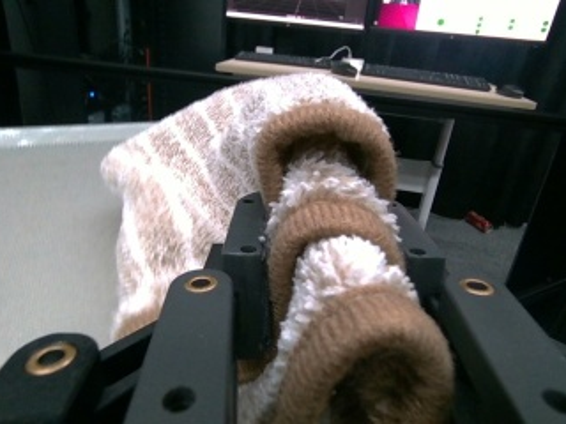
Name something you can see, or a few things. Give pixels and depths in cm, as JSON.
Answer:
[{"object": "fluffy cloth", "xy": [326, 219], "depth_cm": 7.2}]

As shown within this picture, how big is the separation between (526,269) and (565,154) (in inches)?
14.54

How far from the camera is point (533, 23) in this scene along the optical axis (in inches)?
51.12

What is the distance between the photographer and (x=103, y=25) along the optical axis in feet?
5.768

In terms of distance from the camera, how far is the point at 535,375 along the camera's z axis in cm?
5.2

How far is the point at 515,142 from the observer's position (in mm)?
1779

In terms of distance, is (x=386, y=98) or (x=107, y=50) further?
(x=107, y=50)

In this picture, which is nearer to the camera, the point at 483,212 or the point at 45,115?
the point at 45,115

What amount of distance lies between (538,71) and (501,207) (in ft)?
2.155

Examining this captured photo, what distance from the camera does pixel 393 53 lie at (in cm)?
160.7

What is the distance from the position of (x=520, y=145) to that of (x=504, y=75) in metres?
0.343

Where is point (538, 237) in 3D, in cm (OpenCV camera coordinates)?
(74.4, 7.5, 111.0)

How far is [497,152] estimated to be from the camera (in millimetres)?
1848

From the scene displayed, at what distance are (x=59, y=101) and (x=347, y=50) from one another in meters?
1.124

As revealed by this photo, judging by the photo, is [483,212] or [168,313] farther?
[483,212]

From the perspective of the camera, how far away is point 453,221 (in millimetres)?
2035

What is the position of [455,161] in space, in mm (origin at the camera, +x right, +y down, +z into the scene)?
(844, -247, 1875)

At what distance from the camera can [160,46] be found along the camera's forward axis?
180.5cm
